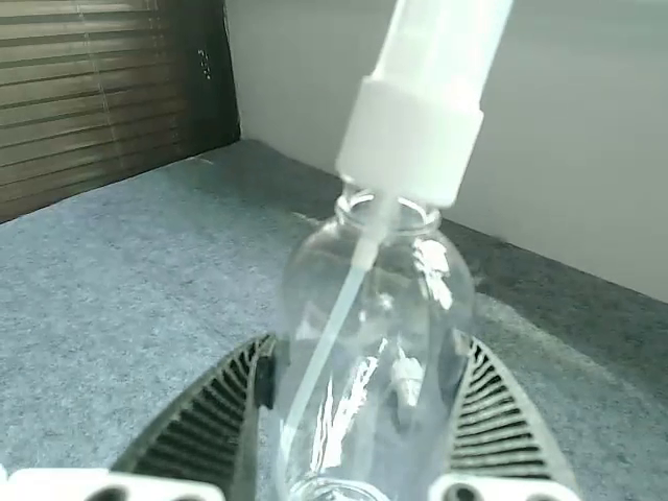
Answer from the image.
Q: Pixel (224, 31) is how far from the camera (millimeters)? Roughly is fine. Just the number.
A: 698
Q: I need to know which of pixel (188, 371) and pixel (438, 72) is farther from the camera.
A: pixel (188, 371)
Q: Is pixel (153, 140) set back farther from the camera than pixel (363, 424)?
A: Yes
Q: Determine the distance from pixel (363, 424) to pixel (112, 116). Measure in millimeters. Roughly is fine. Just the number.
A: 659
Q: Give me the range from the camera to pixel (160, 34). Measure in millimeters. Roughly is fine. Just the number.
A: 643
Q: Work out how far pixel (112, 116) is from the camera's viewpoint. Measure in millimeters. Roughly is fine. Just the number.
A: 638
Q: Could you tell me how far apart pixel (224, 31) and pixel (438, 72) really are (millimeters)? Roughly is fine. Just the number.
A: 718
